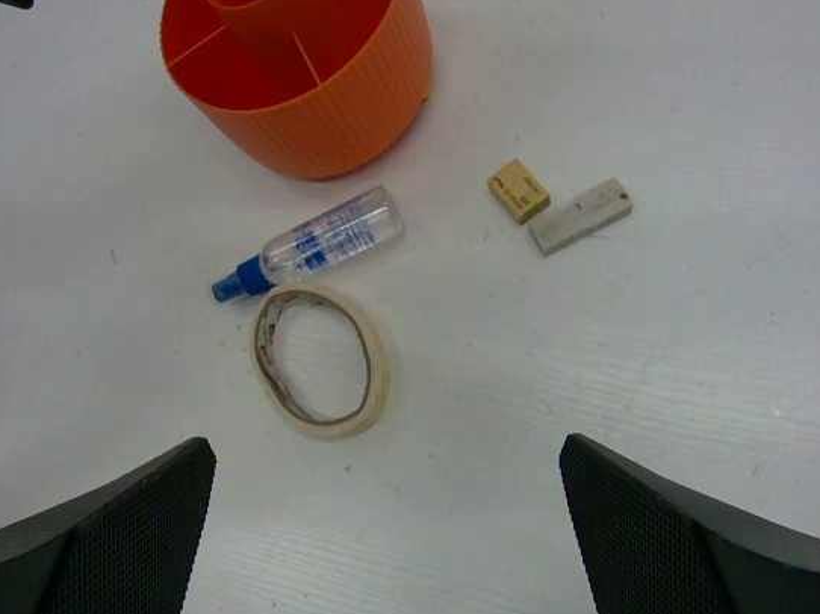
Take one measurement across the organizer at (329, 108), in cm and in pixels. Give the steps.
Real size ≈ 14.5 cm
Edges: (179, 88), (428, 88)
Apparent size = 428 - 179 = 249 px
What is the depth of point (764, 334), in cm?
29.7
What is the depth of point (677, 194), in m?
0.326
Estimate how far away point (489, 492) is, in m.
0.322
